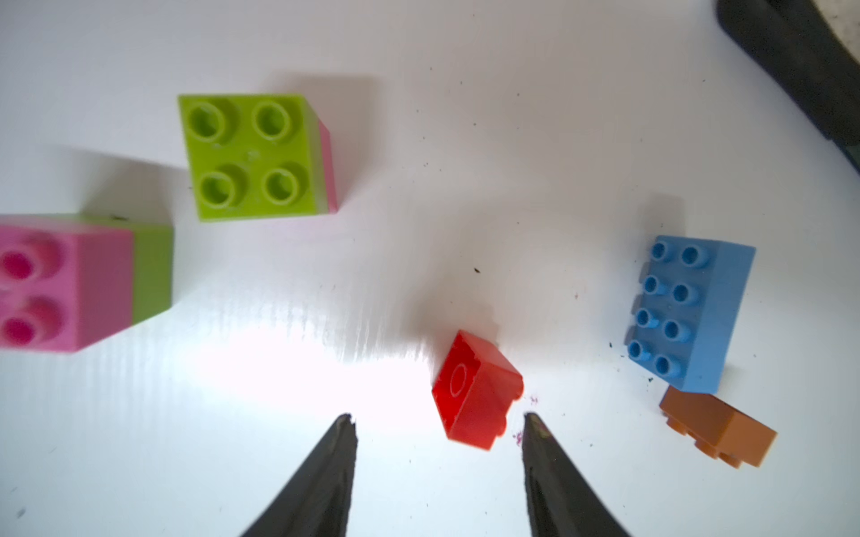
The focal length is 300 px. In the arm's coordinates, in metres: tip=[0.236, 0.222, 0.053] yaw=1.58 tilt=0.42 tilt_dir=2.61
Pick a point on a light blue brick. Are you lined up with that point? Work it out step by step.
Light blue brick: at (693, 317)
Where the gripper would land: (413, 367)
Offset right in the image ≈ 0.123 m
Offset up in the image ≈ 0.025 m
Image right, in the arm's axes = (cos(yaw), sin(yaw)) = (cos(1.58), sin(1.58)) = (-0.009, 1.000)
Image up, in the arm's axes = (-sin(yaw), cos(yaw)) = (-1.000, -0.009)
Move = offset right × image right + offset up × image up = 0.123 × (-0.009, 1.000) + 0.025 × (-1.000, -0.009) = (-0.026, 0.123) m
New position = tip + move = (0.236, 0.222) + (-0.026, 0.123) = (0.210, 0.345) m
Distance to move = √((-0.026)² + 0.123²) = 0.126 m
Lined up (within 0.02 m)? 0.126 ≥ 0.02, so no
